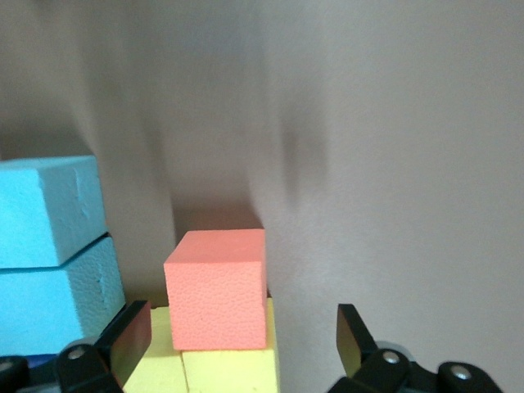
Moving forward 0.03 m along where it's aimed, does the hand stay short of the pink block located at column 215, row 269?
Nope.

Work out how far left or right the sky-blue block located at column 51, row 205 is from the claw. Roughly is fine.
Laterally, the sky-blue block located at column 51, row 205 lies away from the gripper tips by 11 cm left.

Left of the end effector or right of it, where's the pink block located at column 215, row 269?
Relative to the end effector, the pink block located at column 215, row 269 falls on the left.

